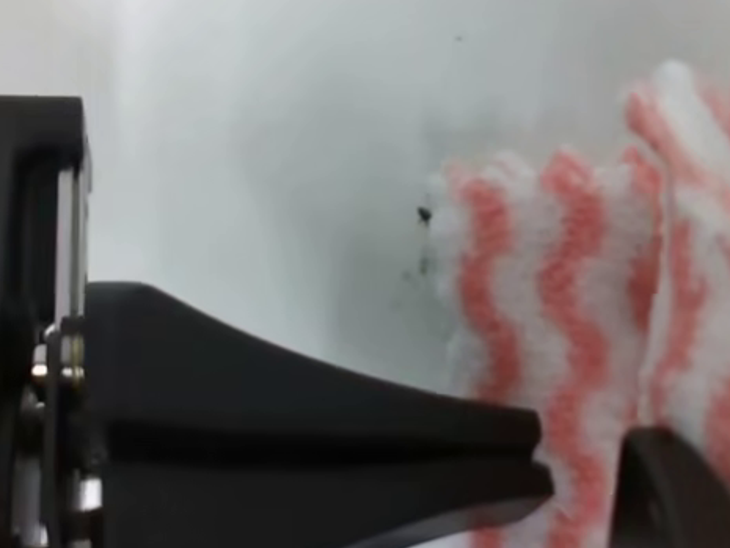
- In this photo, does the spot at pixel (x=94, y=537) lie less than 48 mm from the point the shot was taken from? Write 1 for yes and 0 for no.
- 0
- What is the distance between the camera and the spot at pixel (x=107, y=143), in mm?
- From where the picture was taken, the spot at pixel (x=107, y=143) is about 200 mm away.
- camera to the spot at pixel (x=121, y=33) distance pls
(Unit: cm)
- The z-distance from the camera to the spot at pixel (x=121, y=33) is 19.6 cm.
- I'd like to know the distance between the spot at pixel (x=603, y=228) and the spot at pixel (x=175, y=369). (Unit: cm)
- The distance of the spot at pixel (x=603, y=228) from the spot at pixel (x=175, y=369) is about 7.2 cm.
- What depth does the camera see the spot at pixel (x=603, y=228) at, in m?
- Measured from the camera, the spot at pixel (x=603, y=228) is 0.154 m away.
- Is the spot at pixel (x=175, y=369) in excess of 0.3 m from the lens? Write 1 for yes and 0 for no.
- 0
